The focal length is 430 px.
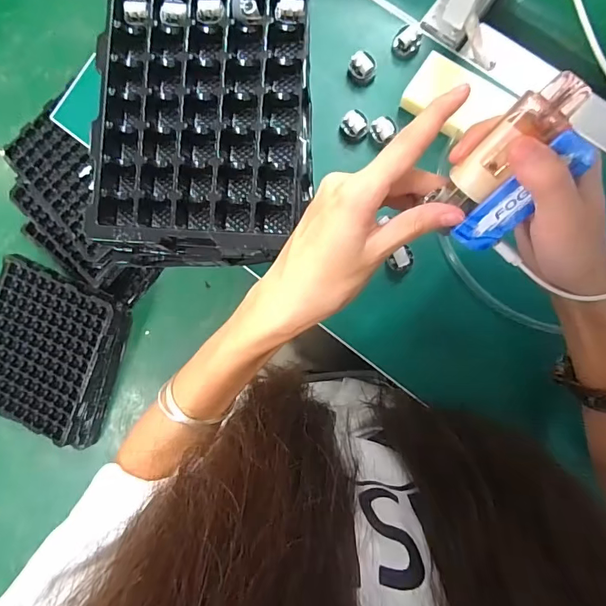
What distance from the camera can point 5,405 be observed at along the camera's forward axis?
45.11 inches

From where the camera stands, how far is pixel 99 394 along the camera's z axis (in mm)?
1149

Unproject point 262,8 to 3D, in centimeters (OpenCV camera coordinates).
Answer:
(-3.9, -27.3, 37.5)

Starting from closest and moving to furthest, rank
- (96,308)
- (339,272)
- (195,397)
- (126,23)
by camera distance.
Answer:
(339,272), (195,397), (126,23), (96,308)

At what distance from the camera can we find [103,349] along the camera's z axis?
109.2 centimetres

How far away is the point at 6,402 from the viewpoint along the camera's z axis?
114.6 cm

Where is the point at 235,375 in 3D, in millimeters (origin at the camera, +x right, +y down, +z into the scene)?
(-46, 47, 289)

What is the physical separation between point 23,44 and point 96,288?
0.861 metres

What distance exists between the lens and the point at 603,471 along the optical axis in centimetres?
35.6

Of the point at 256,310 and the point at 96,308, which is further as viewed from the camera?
the point at 96,308

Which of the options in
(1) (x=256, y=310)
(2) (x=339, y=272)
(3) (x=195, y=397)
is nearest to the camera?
(2) (x=339, y=272)

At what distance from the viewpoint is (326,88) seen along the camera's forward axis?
0.427 meters

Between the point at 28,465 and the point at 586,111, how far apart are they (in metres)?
1.608

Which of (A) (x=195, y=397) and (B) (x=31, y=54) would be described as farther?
(B) (x=31, y=54)

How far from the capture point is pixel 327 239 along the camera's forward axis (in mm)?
241

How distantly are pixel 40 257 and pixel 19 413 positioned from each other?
1.418 ft

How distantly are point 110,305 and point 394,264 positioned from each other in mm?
900

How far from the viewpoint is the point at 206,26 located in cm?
38.3

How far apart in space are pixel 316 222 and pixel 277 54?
0.740 ft

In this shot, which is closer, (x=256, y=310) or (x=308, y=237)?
(x=308, y=237)

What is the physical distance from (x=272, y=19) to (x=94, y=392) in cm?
103.5

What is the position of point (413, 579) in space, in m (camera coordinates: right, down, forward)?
(0.054, 0.137, 0.224)

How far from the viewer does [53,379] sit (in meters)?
1.130
